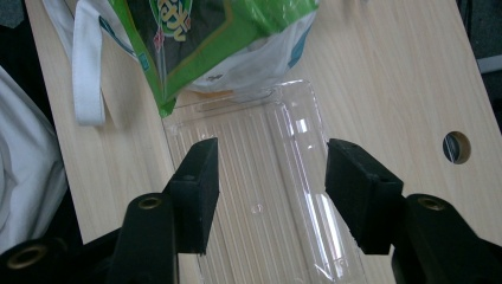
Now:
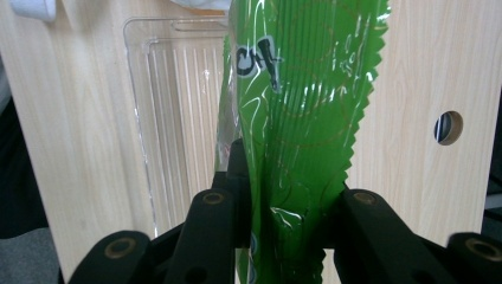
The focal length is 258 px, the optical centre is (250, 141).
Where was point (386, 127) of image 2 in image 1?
[397, 157]
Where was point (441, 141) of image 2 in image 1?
[455, 161]
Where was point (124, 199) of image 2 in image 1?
hidden
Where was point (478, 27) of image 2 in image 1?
[446, 60]
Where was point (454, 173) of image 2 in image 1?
[482, 189]
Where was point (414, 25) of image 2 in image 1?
[391, 69]
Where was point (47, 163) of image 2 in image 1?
hidden
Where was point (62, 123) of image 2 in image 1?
[109, 207]
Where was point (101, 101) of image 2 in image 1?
[141, 182]
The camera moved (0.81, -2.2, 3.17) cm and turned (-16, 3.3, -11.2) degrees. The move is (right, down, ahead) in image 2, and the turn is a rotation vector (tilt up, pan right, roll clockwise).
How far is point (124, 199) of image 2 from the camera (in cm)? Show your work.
Same point in image 1: hidden, so can't triangulate
Depth: about 28.8 cm
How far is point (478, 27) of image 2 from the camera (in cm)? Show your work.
Same point in image 1: (446, 60)
Lens distortion: small
Without the rotation = (446, 60) rotated by (16, -3.3, 11.2) degrees = (464, 21)
Disparity in x = 464 - 478 = -14 px
Pixels from centre = 464 - 250 = 214 px
Depth = (focal length * move right - pixels from centre * move ahead) / disparity = (258 * 0.81 - 214 * 3.17) / (-14) = (208.98 - 678.38) / (-14) = -469.4 / (-14) = 33.5 cm
